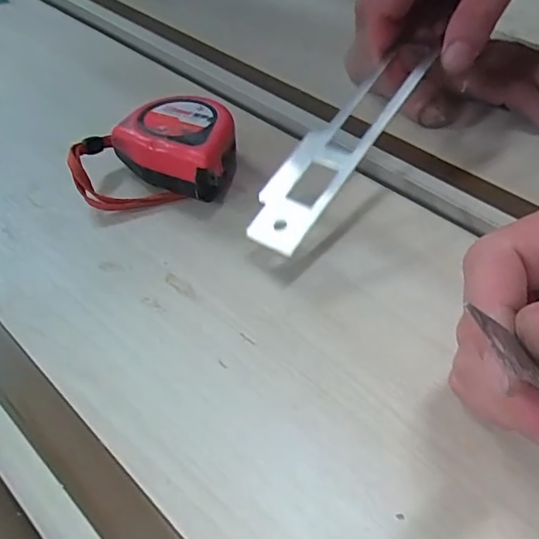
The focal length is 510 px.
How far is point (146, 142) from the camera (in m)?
0.289
